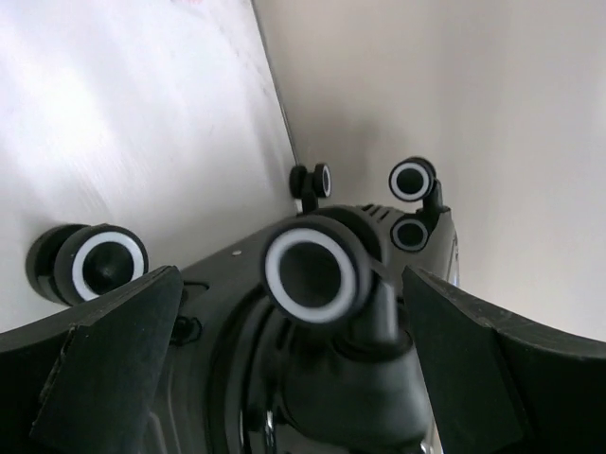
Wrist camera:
pixel column 592, row 229 camera distance:
20.5 inches.
Euclidean pixel column 117, row 413–pixel column 348, row 38:
19.3 inches.
pixel column 348, row 38 range from camera:
18.6 inches.
pixel column 371, row 288 depth:
6.7 inches.
pixel column 199, row 215 distance from viewpoint:
14.6 inches.
pixel column 117, row 413 depth:
4.0 inches.
